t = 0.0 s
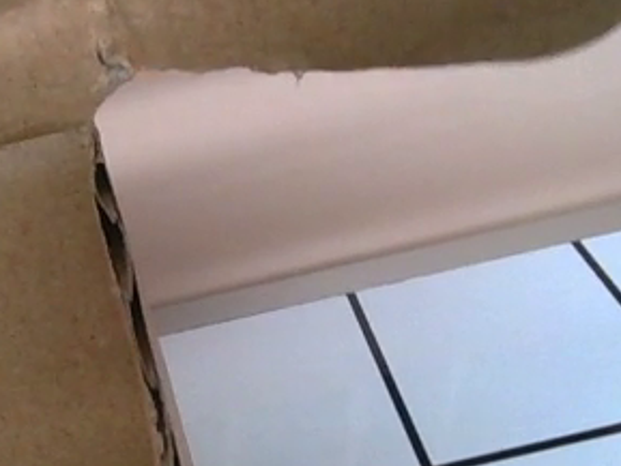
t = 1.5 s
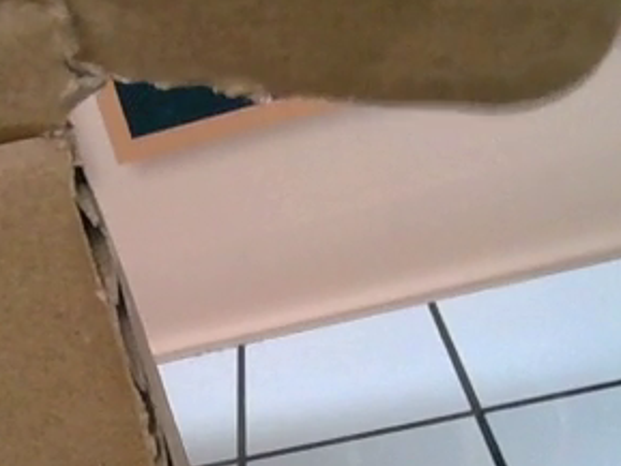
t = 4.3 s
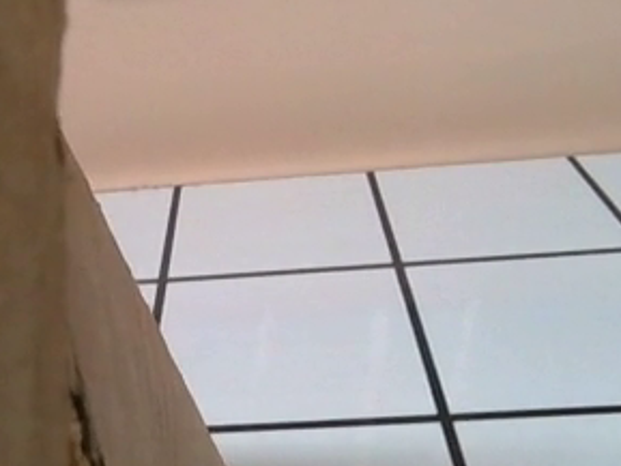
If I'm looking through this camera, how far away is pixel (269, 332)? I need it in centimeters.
32.3 centimetres

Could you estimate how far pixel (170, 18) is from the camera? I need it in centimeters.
44.8 centimetres

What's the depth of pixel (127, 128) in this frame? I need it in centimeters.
47.0 centimetres

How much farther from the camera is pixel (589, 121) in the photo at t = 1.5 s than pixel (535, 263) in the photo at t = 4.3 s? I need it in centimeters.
9.4 centimetres

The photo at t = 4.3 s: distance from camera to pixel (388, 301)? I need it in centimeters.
34.0 centimetres

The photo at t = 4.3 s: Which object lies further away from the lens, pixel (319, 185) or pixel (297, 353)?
pixel (319, 185)

